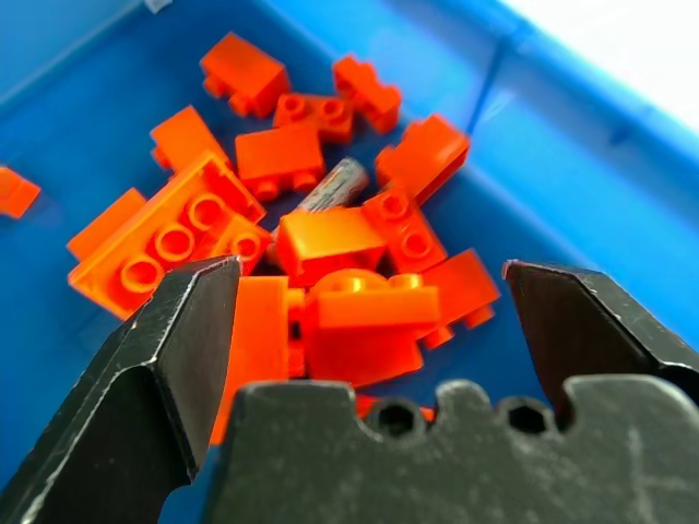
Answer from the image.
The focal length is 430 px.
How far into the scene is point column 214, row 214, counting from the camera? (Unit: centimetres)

15.2

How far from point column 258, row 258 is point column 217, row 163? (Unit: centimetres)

3.5

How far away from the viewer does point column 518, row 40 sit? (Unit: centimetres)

11.2

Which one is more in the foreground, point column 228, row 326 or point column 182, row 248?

point column 228, row 326

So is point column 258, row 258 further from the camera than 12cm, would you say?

yep

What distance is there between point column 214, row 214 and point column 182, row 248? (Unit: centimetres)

1.6

